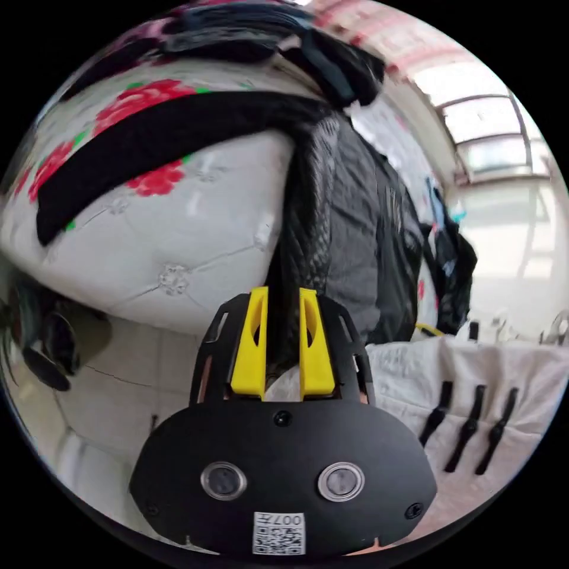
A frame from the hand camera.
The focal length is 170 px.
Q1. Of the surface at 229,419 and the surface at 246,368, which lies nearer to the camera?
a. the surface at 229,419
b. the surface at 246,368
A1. a

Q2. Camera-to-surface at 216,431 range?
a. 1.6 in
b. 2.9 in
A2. a

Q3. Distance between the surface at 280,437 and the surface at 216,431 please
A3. 0.8 in

